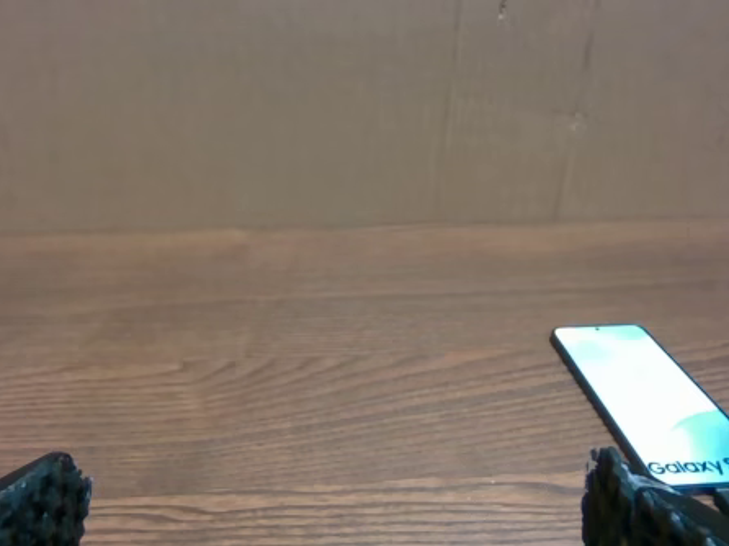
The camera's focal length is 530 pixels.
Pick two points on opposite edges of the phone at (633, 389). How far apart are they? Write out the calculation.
Real size ~ 15.5 cm
Opposite edges: (573, 326), (728, 488)
Size in the image = sqrt((728 - 573)**2 + (488 - 326)**2) = 224 px
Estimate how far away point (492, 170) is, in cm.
61.0
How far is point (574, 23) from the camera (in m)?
0.538
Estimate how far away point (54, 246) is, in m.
0.582
